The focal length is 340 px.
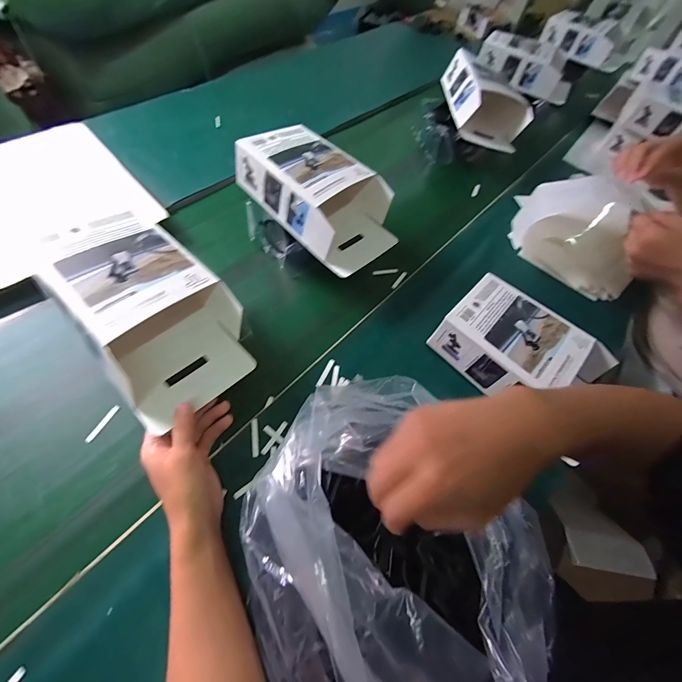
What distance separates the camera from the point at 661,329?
616 mm

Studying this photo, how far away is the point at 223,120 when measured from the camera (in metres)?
0.783

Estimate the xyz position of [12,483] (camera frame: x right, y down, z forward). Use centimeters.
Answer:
(-36.7, 15.9, 37.9)

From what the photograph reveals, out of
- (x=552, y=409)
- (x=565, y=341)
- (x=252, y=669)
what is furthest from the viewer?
(x=565, y=341)

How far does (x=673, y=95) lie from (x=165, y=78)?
161.1 cm

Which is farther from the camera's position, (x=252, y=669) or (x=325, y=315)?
(x=325, y=315)

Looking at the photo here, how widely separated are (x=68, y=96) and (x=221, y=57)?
3.350 ft

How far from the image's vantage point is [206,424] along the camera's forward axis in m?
0.402

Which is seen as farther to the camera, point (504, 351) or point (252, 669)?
point (504, 351)

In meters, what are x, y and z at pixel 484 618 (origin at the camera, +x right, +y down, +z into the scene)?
(0.110, 0.214, 0.261)

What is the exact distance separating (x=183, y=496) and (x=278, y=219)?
1.326 ft

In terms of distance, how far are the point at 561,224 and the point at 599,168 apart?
0.552m

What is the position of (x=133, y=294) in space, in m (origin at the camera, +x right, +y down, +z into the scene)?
(-0.215, -0.049, 0.352)

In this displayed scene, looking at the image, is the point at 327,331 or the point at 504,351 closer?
the point at 504,351

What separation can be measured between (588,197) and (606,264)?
129mm

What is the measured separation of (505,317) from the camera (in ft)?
1.574

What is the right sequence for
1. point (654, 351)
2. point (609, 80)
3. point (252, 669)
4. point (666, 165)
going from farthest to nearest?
point (609, 80) → point (654, 351) → point (666, 165) → point (252, 669)

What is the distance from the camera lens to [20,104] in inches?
42.43

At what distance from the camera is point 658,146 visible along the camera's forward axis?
0.518 metres

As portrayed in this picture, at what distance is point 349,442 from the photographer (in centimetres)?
35.7

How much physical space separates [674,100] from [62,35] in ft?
5.638

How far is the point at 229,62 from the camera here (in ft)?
6.124

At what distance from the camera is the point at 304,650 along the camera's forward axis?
0.267 meters
